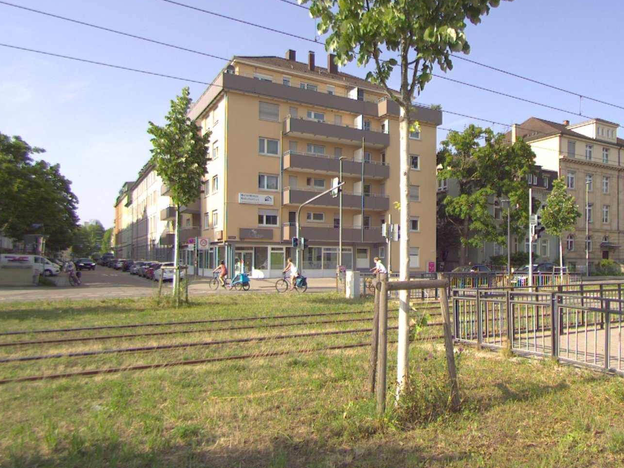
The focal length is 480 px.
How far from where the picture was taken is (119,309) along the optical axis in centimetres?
1321

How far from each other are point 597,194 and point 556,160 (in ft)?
29.1

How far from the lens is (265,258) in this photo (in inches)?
1539

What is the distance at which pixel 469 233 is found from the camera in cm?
5014

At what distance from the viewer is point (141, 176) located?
8172cm

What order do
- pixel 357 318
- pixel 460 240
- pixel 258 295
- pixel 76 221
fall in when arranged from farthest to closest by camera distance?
1. pixel 76 221
2. pixel 460 240
3. pixel 258 295
4. pixel 357 318

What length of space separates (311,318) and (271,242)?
28051 millimetres

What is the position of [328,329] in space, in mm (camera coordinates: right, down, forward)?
(362, 1909, 9850)

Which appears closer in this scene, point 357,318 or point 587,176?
point 357,318

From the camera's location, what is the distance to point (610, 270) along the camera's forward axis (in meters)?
52.8

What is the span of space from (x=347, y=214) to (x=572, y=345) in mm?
35102

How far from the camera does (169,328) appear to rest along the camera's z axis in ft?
33.1

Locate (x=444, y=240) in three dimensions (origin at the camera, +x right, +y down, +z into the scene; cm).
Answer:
(1358, 65, 4767)

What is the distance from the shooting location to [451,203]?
4497cm

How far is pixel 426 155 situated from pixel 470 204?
6.79 metres

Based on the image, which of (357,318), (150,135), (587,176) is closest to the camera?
(357,318)

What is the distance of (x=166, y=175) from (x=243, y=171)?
23621mm

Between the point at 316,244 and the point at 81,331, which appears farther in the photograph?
the point at 316,244

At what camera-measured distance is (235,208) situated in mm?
37791

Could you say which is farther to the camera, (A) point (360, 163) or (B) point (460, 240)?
(B) point (460, 240)

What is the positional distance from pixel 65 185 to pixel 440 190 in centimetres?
4925

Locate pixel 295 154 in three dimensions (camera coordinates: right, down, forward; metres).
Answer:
(-1.25, -6.07, 38.45)

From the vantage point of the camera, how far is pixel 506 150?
138ft
